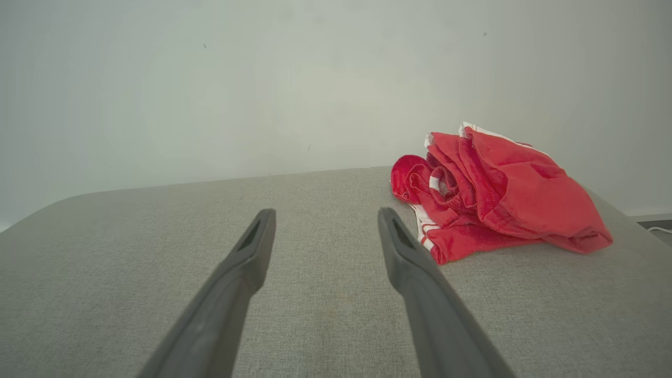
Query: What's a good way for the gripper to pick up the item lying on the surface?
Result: Pinch a raised fold and lift.
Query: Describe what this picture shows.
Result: A crumpled piece of red fabric with white edging lies on a grey cloth-like surface against a pale wall, with two dark gripper fingers in the foreground.
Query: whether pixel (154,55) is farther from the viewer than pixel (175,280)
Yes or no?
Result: Yes
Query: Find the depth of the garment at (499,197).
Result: 24.2 cm
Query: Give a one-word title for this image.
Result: Laundry
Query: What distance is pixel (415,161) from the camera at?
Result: 35.9 cm
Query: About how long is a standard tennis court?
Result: A standard tennis court is about 23.8 metres (78 feet) long.
